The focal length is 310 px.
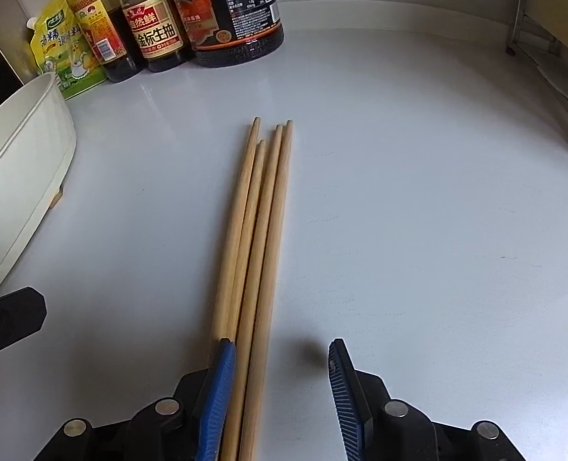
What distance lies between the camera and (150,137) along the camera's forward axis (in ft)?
0.772

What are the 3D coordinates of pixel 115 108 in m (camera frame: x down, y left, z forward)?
(-0.144, 0.184, 0.290)

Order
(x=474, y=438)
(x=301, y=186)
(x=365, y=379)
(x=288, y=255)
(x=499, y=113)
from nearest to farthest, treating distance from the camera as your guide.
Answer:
(x=474, y=438) → (x=365, y=379) → (x=288, y=255) → (x=301, y=186) → (x=499, y=113)

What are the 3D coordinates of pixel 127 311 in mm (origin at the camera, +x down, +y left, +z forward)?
(42, 86, 149)

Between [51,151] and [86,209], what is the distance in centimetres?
6.6

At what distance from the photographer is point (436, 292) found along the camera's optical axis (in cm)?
13.1

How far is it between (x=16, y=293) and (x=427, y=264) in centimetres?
18.1

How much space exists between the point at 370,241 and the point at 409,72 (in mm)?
191

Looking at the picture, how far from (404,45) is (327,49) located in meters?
0.086

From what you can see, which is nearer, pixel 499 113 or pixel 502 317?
pixel 502 317

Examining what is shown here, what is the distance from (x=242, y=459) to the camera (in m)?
0.098

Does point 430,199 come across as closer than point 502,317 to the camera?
No

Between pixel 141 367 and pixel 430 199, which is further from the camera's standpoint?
pixel 430 199

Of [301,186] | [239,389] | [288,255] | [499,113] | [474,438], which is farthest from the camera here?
[499,113]

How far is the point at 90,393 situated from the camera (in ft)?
0.409

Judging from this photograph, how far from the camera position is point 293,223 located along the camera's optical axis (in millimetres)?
164

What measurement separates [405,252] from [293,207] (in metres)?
0.064

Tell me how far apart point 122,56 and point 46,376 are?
35.9cm

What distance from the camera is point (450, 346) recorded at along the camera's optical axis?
0.382ft

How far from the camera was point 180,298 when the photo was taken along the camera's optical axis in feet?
0.489

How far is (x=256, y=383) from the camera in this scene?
11.6cm

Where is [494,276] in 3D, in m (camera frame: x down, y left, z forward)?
(0.019, -0.107, 0.130)

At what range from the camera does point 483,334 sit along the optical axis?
11.6 cm
